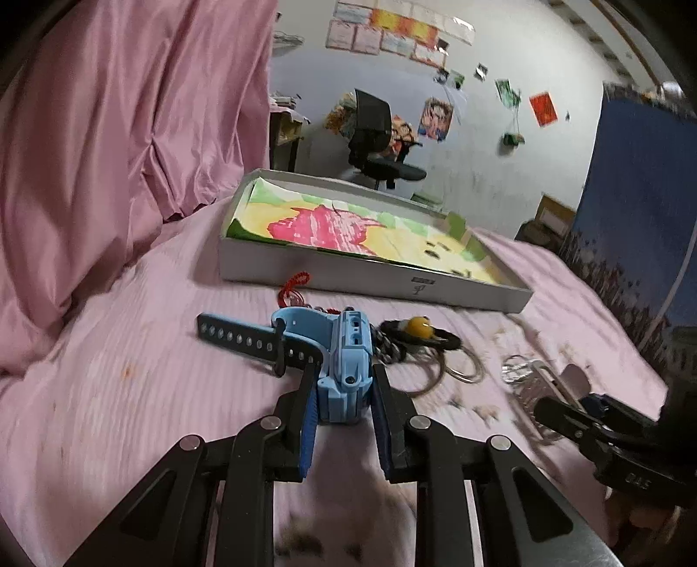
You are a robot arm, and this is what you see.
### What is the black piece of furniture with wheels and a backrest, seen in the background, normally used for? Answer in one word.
Sitting

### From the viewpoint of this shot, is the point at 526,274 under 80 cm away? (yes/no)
yes

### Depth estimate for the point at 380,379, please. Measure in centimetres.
around 9.7 cm

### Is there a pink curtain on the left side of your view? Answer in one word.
Yes

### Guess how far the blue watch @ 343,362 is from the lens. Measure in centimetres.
around 10.0 cm

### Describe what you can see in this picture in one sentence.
Black gripper fingers are around a light blue watch with a strap on a pink cloth, with bracelet-like items and a grey-rimmed tray with a colourful inside behind it, and a chair and papers on a wall in the background.

